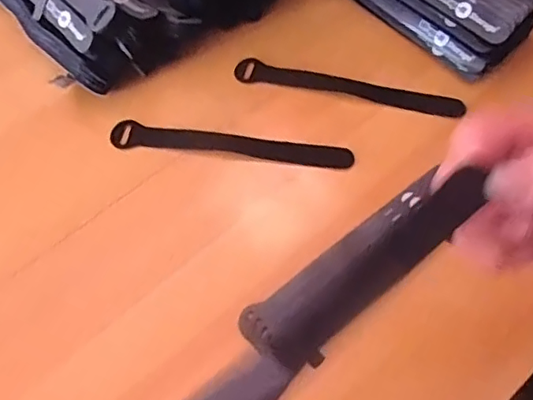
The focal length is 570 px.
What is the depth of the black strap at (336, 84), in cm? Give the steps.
Edges: (234, 68), (466, 108)
Physical span ≈ 20.3 cm
Span in the image = sqrt((466 - 234)^2 + (108 - 68)^2) = 235 px
Distance from the camera = focal length * physical span / span in the image = 570 * 20.3 / 235 = 49.2 cm
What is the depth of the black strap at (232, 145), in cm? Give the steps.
Edges: (110, 133), (354, 156)
Physical span ≈ 20.1 cm
Span in the image = sqrt((354 - 110)^2 + (156 - 133)^2) = 245 px
Distance from the camera = focal length * physical span / span in the image = 570 * 20.1 / 245 = 46.8 cm
